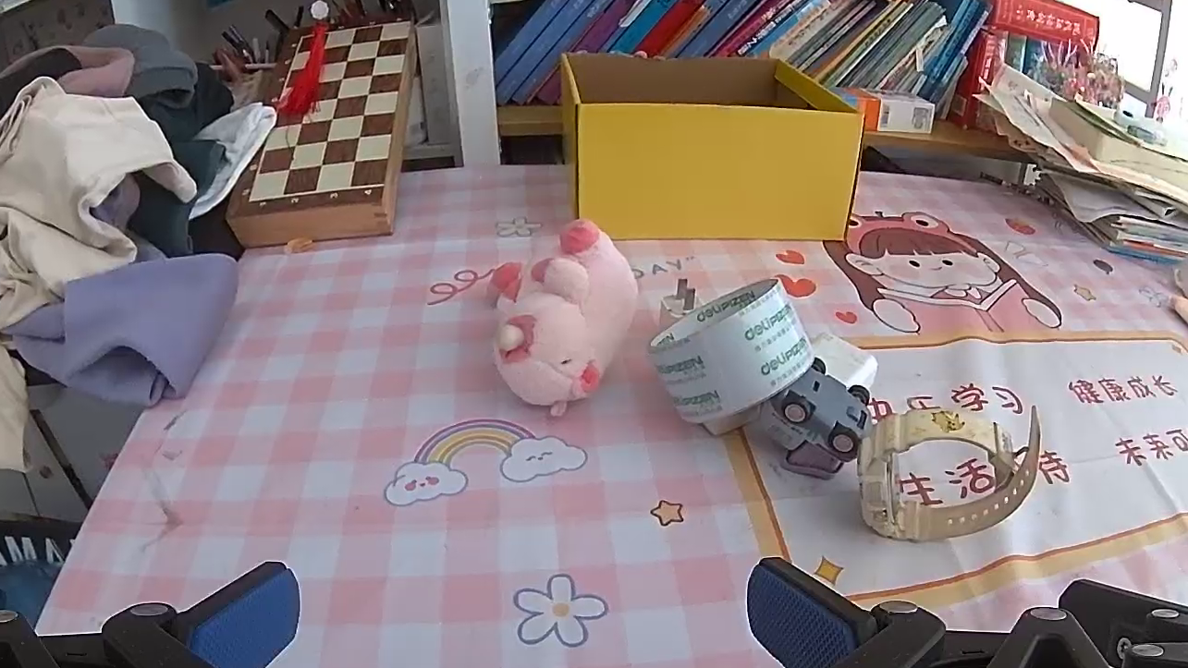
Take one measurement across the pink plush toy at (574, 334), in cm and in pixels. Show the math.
Physical size ≈ 7.2 cm
Edges: (532, 267), (601, 378)
Size in the image = √((601 - 532)² + (378 - 267)²) = 131 px
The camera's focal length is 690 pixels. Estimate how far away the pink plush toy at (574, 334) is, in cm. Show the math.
Distance = focal length · physical size / size in the image = 690 · 7.2 / 131 = 37.9 cm
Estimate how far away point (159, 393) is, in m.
0.417
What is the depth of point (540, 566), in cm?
31.3
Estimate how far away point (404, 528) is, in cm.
33.4
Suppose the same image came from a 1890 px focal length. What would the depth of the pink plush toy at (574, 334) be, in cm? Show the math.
Distance = focal length · physical size / size in the image = 1890 · 7.2 / 131 = 103.9 cm
